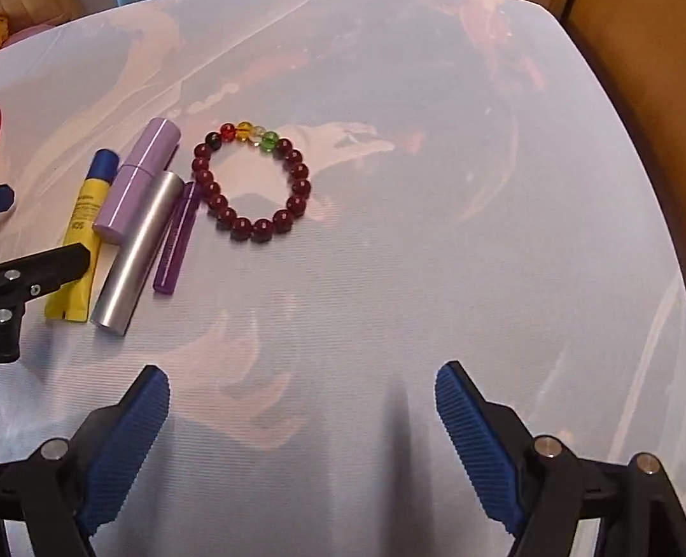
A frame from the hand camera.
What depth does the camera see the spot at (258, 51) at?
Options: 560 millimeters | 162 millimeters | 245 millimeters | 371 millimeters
245 millimeters
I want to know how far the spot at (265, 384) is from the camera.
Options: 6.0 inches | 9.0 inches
6.0 inches
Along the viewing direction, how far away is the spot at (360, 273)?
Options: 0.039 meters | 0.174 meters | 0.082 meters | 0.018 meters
0.174 meters
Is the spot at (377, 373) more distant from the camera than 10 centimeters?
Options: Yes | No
Yes
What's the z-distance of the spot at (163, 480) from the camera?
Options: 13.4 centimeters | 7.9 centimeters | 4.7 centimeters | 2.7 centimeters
13.4 centimeters
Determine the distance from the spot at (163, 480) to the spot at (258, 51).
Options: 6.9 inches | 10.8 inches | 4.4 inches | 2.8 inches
10.8 inches
